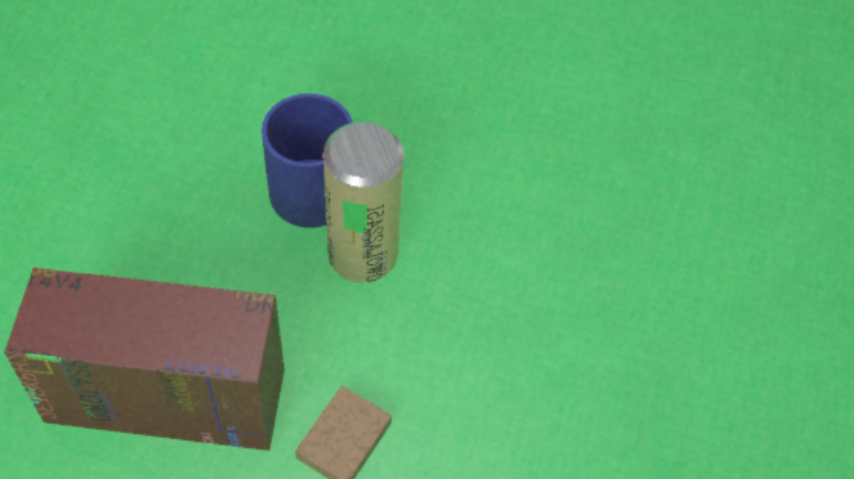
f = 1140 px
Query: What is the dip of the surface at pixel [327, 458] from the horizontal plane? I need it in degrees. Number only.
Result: 1
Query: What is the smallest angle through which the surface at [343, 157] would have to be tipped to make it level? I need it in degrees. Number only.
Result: 0
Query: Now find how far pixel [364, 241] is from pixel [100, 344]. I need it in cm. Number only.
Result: 19.7
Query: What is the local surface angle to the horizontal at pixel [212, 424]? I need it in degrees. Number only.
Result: 90
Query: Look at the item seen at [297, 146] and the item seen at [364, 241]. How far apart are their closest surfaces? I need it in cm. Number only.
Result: 1.0
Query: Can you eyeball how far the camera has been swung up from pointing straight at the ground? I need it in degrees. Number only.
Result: 32
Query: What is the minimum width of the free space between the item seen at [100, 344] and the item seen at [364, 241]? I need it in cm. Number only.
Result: 8.3
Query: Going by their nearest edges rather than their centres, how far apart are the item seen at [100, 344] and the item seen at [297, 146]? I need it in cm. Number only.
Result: 11.9
